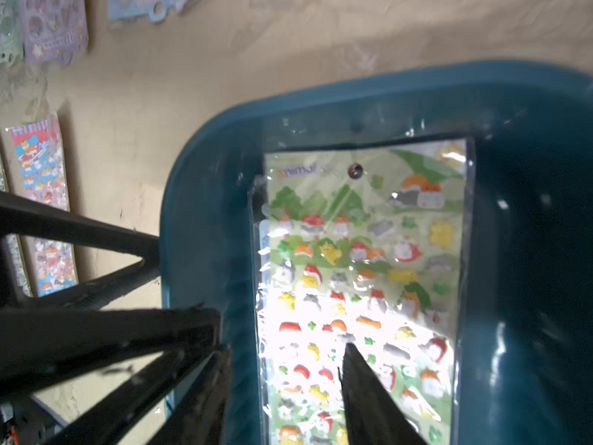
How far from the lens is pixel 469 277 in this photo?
131 millimetres

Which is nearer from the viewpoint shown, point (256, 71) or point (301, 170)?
point (301, 170)

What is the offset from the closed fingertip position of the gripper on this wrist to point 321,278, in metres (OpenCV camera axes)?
(0.018, -0.019, 0.054)

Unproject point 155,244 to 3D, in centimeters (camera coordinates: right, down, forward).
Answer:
(-7.3, 1.1, 12.6)

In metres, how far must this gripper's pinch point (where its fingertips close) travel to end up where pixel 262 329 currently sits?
0.08

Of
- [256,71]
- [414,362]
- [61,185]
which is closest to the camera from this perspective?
[414,362]

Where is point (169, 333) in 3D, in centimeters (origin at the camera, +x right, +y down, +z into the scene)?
(-4.1, 3.3, 7.8)

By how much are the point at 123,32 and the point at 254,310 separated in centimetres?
24.3

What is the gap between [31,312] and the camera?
0.05 metres

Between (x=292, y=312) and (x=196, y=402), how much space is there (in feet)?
0.31

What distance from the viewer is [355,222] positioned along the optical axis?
13.8 cm

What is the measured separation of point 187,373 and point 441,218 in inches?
5.02

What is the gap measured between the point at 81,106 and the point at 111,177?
7.7cm

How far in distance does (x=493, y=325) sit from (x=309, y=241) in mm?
100

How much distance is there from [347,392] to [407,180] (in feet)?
0.30

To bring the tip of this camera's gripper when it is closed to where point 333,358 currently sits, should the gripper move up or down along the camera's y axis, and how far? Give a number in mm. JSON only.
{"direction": "down", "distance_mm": 27}

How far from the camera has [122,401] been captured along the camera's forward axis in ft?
0.24

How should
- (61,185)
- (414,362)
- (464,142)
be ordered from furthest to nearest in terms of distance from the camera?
(61,185), (414,362), (464,142)

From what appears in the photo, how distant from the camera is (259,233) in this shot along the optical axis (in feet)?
0.52

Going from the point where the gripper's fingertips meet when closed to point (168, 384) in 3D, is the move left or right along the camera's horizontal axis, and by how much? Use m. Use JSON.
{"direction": "left", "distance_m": 0.039}

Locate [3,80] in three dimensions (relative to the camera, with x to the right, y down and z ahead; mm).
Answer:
(-352, -158, 282)

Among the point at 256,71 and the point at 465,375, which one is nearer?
the point at 465,375

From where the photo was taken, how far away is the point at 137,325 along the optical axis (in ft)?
0.23

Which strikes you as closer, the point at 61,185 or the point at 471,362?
the point at 471,362

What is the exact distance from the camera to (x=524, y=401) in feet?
0.41

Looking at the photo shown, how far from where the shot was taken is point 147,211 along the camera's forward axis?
21.2 cm

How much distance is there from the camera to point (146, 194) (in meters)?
0.21
